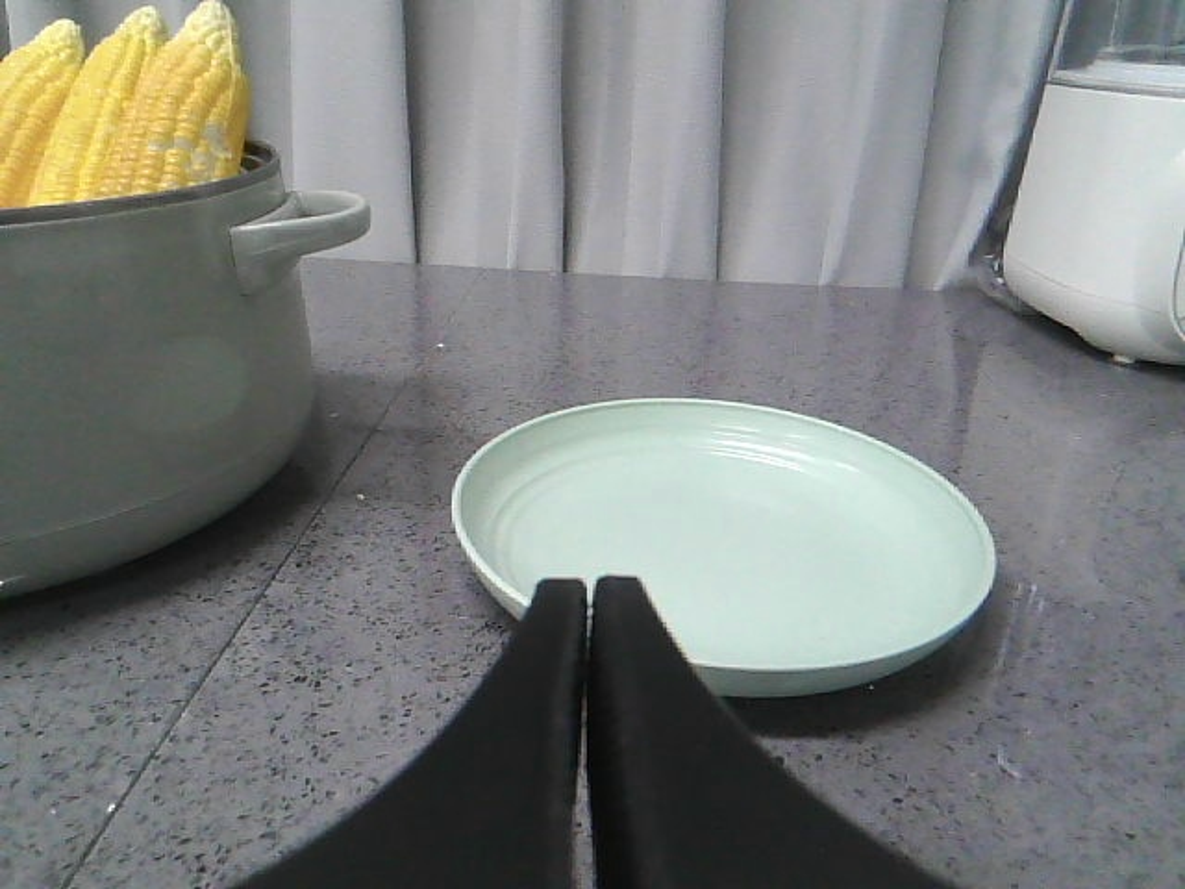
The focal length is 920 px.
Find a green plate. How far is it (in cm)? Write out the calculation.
Location: (743, 539)
Edges: (482, 446), (961, 629)
Apparent size = sqrt((961 - 482)^2 + (629 - 446)^2) = 513 px
Actual size: about 19.5 cm
Depth = focal length * actual size / apparent size = 920 * 19.5 / 513 = 35.0 cm
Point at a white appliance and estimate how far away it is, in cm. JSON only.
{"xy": [1113, 195], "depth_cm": 56.6}
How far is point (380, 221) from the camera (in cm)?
76.9
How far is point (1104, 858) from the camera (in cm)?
23.9
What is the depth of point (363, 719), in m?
0.276
